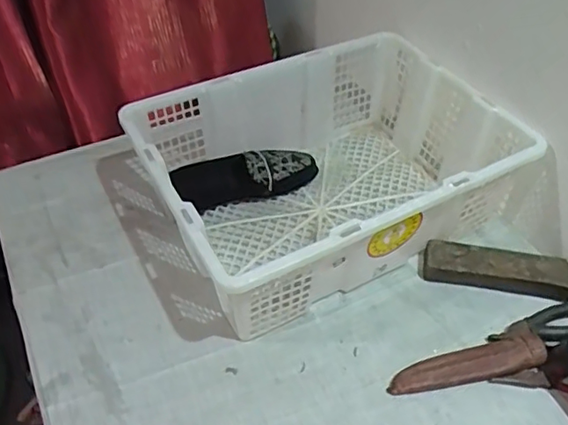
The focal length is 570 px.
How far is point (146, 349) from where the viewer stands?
68.6 centimetres

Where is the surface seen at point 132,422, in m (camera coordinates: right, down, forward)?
(-0.167, 0.232, 0.626)

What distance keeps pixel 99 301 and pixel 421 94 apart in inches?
22.48

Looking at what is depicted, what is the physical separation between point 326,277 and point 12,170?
20.02 inches

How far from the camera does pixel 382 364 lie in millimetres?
688

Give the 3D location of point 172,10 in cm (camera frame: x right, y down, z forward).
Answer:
(-20.3, -36.8, 103.9)

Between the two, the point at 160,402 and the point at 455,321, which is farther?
the point at 455,321

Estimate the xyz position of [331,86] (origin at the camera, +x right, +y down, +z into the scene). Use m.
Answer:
(0.078, -0.205, 0.924)

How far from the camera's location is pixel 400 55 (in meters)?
0.912

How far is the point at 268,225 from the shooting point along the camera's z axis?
0.834 m

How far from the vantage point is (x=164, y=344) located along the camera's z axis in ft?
2.292

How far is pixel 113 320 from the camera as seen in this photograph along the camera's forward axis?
0.704 m

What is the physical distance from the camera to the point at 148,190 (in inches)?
34.57

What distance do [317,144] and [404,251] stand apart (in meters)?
0.282

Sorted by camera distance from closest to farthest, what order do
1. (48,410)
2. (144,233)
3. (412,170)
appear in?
(48,410) < (144,233) < (412,170)

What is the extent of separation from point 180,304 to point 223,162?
0.789 ft

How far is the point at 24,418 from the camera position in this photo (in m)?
1.123

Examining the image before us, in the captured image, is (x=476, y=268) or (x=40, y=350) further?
(x=476, y=268)

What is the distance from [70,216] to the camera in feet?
2.684

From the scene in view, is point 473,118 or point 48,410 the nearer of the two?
point 48,410

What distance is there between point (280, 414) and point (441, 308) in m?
0.251

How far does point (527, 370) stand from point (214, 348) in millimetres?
380

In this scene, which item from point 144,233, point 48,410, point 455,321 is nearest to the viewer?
point 48,410
